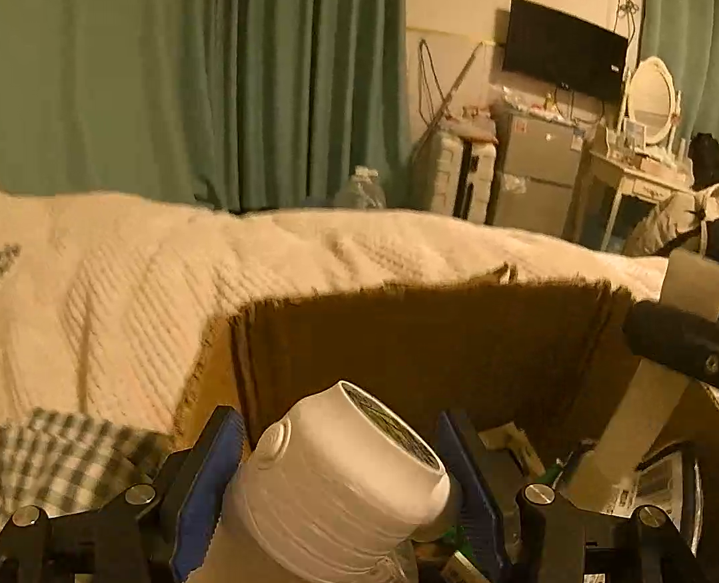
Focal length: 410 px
does point (266, 247) sit closer to the lens than point (333, 129) does
Options: Yes | No
Answer: Yes
Q: distance between point (96, 371) and point (312, 176)?
Options: 138.4 inches | 69.5 inches
Answer: 69.5 inches
With point (520, 345) as zero, what's the depth of point (312, 176)?
Options: 98.0 inches | 66.3 inches
Answer: 66.3 inches
